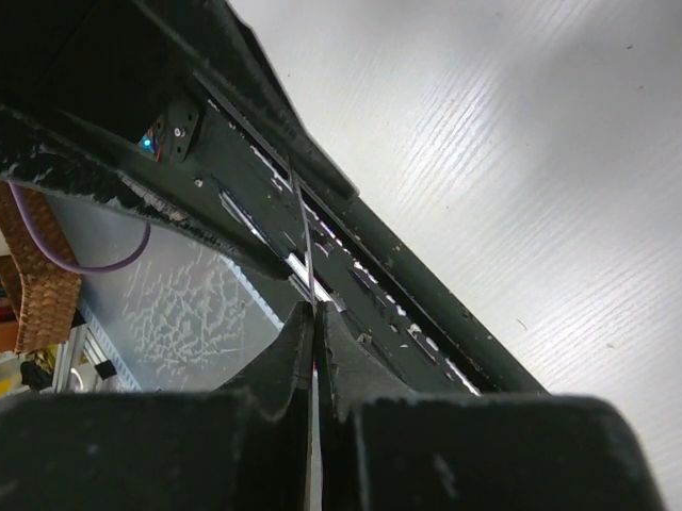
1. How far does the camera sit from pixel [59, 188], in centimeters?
11.6 cm.
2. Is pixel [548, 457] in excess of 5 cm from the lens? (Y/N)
N.
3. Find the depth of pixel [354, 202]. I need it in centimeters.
36.3 cm.
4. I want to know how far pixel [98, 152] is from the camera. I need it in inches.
4.7 in.
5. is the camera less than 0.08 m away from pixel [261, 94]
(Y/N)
N.
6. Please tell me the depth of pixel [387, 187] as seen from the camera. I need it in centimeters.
34.0 cm.
